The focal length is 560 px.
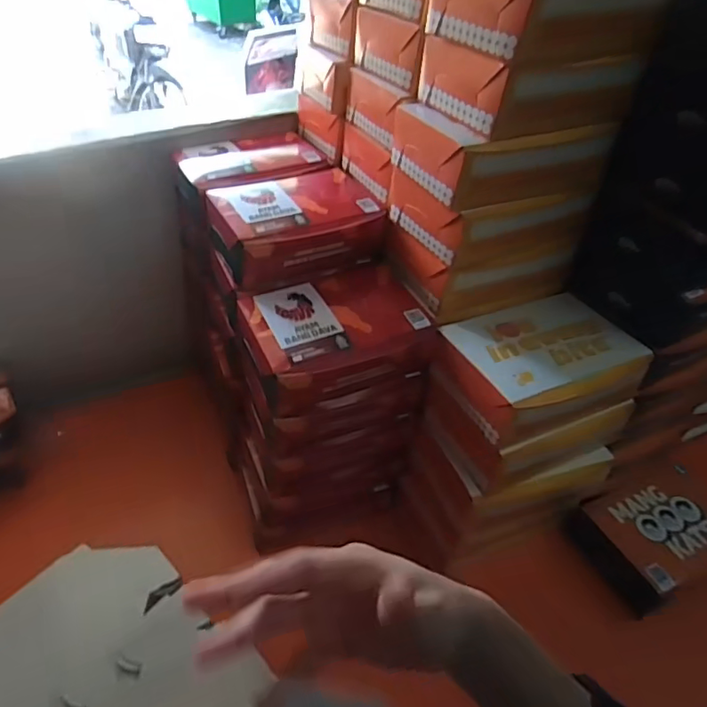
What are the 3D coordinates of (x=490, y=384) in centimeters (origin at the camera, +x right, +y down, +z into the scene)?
(11.8, 2.2, 51.7)

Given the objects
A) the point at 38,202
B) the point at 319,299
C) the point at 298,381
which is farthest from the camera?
the point at 38,202

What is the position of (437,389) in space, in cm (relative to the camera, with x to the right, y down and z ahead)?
(8.2, 3.1, 59.6)

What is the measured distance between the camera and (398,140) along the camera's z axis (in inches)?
21.01

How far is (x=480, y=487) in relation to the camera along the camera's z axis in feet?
1.925

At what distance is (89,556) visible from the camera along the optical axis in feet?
2.188

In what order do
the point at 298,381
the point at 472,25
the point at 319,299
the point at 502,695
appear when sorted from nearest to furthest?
the point at 502,695
the point at 472,25
the point at 298,381
the point at 319,299

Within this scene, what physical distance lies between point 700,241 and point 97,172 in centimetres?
68.0

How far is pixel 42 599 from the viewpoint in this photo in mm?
632

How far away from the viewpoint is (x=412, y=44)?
0.494 meters

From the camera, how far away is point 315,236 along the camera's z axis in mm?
568

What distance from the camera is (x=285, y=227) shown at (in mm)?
557

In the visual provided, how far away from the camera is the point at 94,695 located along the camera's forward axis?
0.584m

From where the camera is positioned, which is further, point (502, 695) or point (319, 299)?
point (319, 299)

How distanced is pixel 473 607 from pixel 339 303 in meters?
0.313

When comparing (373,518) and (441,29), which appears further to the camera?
(373,518)

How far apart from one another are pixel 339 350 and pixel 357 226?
145 millimetres

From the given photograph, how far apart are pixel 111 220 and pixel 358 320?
0.400 meters

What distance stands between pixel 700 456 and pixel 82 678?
146.6cm

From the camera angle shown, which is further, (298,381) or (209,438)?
(209,438)

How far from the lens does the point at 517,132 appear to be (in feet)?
1.550

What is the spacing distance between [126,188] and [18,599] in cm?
49.8

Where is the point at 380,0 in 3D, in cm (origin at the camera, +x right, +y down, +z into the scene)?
(2.7, -35.5, 51.3)
